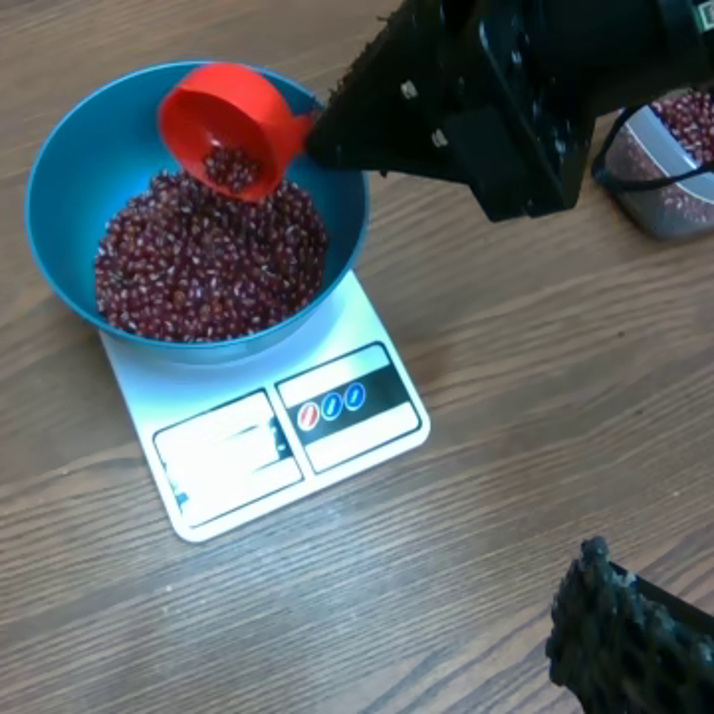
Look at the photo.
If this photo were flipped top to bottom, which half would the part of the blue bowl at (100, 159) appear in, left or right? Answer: Left
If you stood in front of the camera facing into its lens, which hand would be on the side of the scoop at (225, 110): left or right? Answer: Right
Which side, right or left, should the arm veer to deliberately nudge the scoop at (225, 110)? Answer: Left
